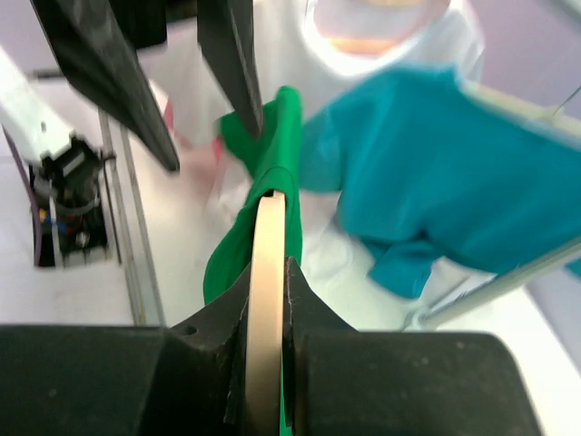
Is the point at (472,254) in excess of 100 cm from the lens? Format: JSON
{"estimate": false}
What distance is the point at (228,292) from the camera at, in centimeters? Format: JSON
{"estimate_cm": 10.0}
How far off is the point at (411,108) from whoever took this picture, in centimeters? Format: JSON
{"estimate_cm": 36.6}
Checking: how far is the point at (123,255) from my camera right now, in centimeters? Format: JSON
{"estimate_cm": 58.6}
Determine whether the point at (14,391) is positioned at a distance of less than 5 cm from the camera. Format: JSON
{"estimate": true}
